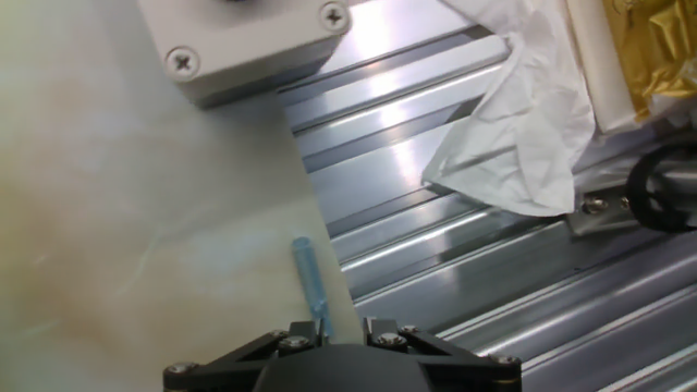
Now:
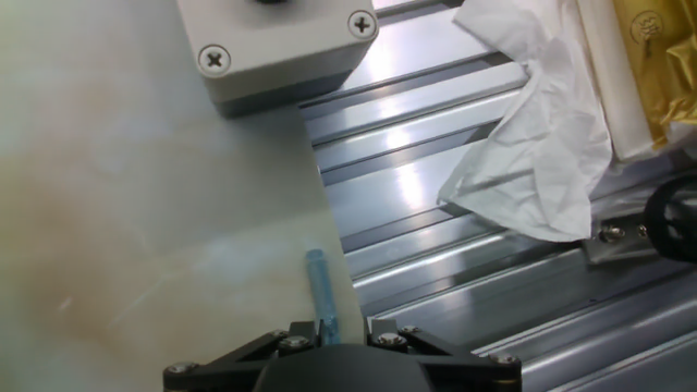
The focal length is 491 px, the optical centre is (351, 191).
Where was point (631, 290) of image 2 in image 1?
[614, 258]
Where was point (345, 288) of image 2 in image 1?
[334, 274]
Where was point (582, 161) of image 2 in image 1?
[565, 135]
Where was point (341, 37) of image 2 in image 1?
[312, 31]
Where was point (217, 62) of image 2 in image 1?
[185, 65]
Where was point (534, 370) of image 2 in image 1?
[524, 339]
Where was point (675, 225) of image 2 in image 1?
[657, 198]
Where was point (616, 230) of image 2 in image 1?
[599, 202]
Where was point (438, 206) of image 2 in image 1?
[422, 187]
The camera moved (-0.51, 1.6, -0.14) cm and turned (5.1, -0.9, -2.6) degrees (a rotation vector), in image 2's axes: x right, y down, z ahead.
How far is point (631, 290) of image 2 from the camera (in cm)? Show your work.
Same point in image 1: (614, 258)
Lens distortion: small
Without the rotation = (614, 258) rotated by (-5.1, 0.9, 2.6) degrees = (624, 316)
Shift in y = 316 - 290 = 26 px
Pixels from centre = 316 - 191 = 125 px
Depth = (focal length × move down - pixels from centre × move ahead) / shift = (491 × 1.6 - 125 × (-0.14)) / 26 = (785.6 - (-17.5)) / 26 = 803.1 / 26 = 30.9 cm
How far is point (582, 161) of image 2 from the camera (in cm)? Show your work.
Same point in image 1: (565, 135)
Lens distortion: small
Without the rotation = (565, 135) rotated by (-5.1, 0.9, 2.6) degrees = (574, 189)
Shift in y = 189 - 161 = 28 px
Pixels from centre = 189 - 191 = -2 px
Depth = (focal length × move down - pixels from centre × move ahead) / shift = (491 × 1.6 - (-2) × (-0.14)) / 28 = (785.6 - 0.28) / 28 = 785.32 / 28 = 28.0 cm
